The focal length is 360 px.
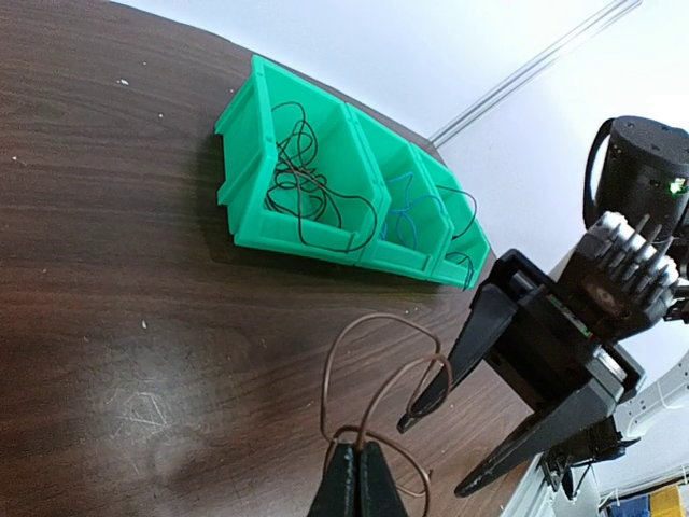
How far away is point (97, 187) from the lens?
0.21 m

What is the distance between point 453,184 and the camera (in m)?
0.53

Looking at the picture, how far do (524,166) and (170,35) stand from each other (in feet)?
2.53

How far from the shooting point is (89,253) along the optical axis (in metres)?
0.19

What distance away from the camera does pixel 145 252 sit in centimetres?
21.8

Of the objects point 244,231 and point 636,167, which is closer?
point 636,167

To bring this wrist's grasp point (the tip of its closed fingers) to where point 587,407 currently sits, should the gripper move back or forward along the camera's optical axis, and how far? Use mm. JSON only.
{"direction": "forward", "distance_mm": 36}

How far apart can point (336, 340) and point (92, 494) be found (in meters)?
0.22

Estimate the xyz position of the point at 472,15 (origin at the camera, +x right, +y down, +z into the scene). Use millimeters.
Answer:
(231, -495, 564)

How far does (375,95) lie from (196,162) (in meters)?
0.52

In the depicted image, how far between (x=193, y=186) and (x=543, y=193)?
2.469ft

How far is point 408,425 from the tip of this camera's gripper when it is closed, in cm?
7.1

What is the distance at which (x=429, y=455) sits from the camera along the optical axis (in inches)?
12.29

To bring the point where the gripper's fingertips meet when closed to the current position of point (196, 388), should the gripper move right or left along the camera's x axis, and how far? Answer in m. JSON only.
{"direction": "left", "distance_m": 0.097}

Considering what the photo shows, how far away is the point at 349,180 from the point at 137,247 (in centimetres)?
20.0

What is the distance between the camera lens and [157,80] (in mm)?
297

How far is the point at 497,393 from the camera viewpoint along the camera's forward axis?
1.540ft

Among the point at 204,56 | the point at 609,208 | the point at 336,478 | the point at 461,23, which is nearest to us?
the point at 336,478

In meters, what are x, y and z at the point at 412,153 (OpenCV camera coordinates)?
(0.076, -0.149, 0.446)

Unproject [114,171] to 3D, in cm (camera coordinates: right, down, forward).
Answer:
(-17.8, -7.3, 22.3)

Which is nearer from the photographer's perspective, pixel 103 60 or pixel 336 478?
pixel 336 478

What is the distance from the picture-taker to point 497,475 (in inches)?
5.20

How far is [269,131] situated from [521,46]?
0.75m

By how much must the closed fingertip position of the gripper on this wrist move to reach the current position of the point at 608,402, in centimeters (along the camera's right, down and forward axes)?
(11.3, 0.7, 3.4)

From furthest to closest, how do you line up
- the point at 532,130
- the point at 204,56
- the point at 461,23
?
the point at 532,130
the point at 461,23
the point at 204,56

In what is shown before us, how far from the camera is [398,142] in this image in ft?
1.45
